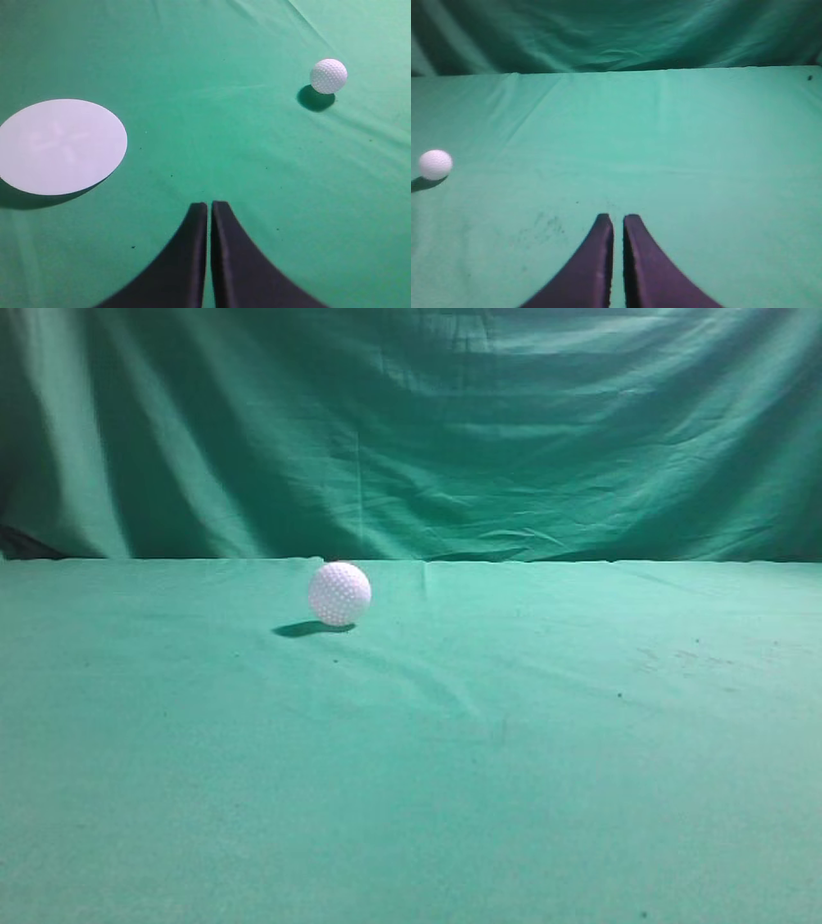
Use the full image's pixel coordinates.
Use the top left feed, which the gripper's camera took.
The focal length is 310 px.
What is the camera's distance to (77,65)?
1.305 feet

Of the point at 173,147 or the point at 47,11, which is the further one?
the point at 47,11

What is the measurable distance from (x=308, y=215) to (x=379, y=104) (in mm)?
184

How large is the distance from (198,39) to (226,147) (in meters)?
0.201

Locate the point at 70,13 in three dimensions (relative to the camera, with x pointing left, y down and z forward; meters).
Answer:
(0.204, -0.196, 0.483)

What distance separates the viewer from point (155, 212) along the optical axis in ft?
0.878

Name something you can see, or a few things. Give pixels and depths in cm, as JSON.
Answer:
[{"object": "white plate", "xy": [59, 145], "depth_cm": 30.1}]

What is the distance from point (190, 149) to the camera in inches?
12.38

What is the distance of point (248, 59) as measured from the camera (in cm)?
42.2

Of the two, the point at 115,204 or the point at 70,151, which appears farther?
the point at 70,151

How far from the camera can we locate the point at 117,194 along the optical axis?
277mm

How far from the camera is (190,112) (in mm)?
350

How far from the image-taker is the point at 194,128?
0.335 m

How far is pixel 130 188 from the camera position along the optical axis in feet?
0.926

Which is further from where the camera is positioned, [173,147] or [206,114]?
[206,114]

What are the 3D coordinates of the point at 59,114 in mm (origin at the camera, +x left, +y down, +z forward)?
(149, -29, 325)

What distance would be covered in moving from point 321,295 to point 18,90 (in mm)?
366

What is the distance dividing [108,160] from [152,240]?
0.296 feet
